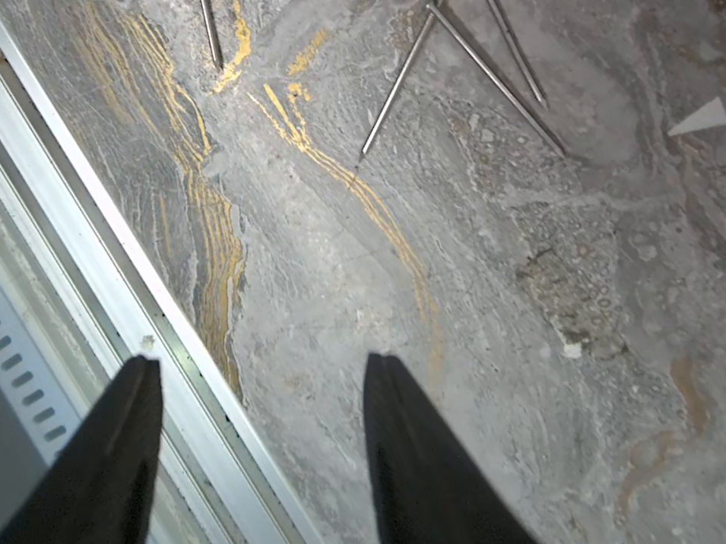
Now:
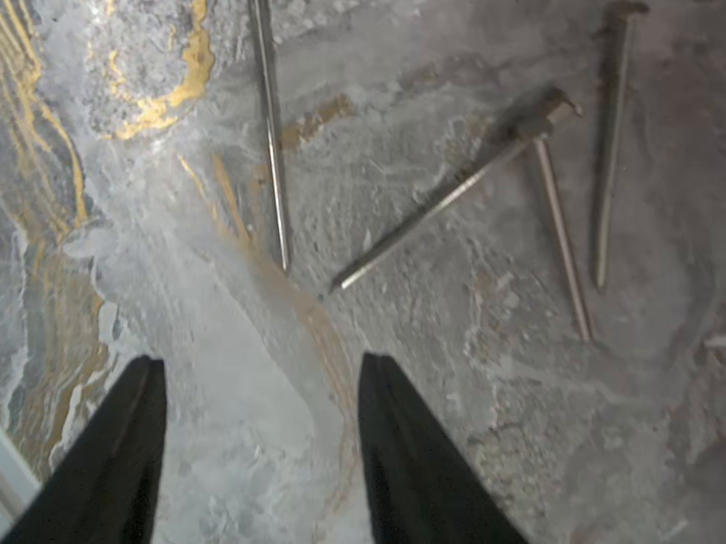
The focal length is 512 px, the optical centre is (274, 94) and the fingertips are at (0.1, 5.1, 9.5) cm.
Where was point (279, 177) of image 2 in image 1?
[304, 89]
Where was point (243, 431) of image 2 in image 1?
[343, 298]
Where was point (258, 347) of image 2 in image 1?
[330, 218]
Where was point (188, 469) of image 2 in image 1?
[315, 342]
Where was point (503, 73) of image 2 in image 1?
out of view
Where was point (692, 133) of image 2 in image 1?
out of view
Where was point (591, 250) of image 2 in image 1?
[525, 79]
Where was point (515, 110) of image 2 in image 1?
[422, 2]
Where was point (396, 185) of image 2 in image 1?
[373, 73]
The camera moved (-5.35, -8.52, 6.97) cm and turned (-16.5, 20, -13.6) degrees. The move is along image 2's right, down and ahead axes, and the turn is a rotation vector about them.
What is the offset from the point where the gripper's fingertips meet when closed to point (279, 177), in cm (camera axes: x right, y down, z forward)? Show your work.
Same point in image 1: (304, 89)
Lens distortion: small
Corrected for the turn = (304, 89) rotated by (16.5, -20, 13.6) degrees = (138, -81)
Shift in y = -81 - 177 = -258 px
Pixels from centre = -81 - 94 = -175 px
Depth = (focal length · move down - pixels from centre · move ahead) / shift = (512 · (-8.52) - (-175) · 6.97) / (-258) = (-4362.24 - (-1219.75)) / (-258) = -3142.49 / (-258) = 12.2 cm
Right of the camera ≈ 0.1 cm
Down from the camera ≈ 1.8 cm
From the fingertips = (right, down, depth) - fingertips = (0.1, 1.8, 12.2) - (0.1, 5.1, 9.5) = (0.0, -3.3, 2.7) cm
Would the fingertips close on that exact spot? no
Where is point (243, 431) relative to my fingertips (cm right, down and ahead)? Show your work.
Same point in image 1: (343, 298)
Lens distortion: small
Corrected for the turn = (343, 298) rotated by (16.5, -20, 13.6) degrees = (133, 133)
Shift in y = 133 - 431 = -298 px
Pixels from centre = 133 - 94 = 39 px
Depth = (focal length · move down - pixels from centre · move ahead) / shift = (512 · (-8.52) - 39 · 6.97) / (-298) = (-4362.24 - 271.83) / (-298) = -4634.07 / (-298) = 15.6 cm
Right of the camera ≈ -0.9 cm
Down from the camera ≈ 9.6 cm
From the fingertips = (right, down, depth) - fingertips = (-0.9, 9.6, 15.6) - (0.1, 5.1, 9.5) = (-1.0, 4.5, 6.1) cm
Would the fingertips close on that exact spot? no
